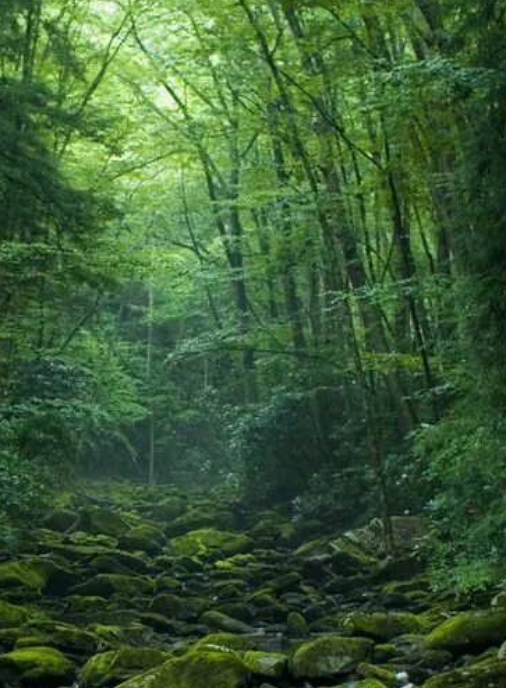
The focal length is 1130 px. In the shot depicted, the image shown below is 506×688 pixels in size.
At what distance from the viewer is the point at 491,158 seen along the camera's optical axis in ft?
34.6

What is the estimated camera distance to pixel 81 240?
1852 cm

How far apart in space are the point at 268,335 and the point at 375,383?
8.30ft

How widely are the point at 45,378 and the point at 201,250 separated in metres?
11.9

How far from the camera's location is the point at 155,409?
35725 mm

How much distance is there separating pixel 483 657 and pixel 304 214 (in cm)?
1002

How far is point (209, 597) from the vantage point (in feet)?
56.3

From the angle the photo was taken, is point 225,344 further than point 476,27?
Yes

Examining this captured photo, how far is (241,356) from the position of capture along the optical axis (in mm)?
31312

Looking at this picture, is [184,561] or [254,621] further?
[184,561]

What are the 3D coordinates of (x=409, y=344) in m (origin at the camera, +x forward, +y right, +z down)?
(21.20, 2.85, 0.02)

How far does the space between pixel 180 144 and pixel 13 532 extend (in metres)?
12.7

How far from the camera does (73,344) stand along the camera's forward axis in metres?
25.3

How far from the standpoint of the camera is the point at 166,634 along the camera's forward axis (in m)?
15.1

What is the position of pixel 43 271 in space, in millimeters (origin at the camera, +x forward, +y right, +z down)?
(18345, -3397, -1176)

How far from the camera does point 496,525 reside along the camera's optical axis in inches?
450

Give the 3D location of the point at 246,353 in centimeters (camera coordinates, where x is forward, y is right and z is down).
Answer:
(2928, -19, 27)

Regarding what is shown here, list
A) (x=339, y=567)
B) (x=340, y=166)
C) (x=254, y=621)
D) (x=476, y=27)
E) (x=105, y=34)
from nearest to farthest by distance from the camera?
(x=476, y=27), (x=254, y=621), (x=339, y=567), (x=340, y=166), (x=105, y=34)

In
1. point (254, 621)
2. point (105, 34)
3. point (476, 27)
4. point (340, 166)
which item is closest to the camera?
point (476, 27)

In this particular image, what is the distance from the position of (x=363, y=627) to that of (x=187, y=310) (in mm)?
21310

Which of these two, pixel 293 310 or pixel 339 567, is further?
pixel 293 310

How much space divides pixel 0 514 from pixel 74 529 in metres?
6.93

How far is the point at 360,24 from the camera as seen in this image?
61.8 ft
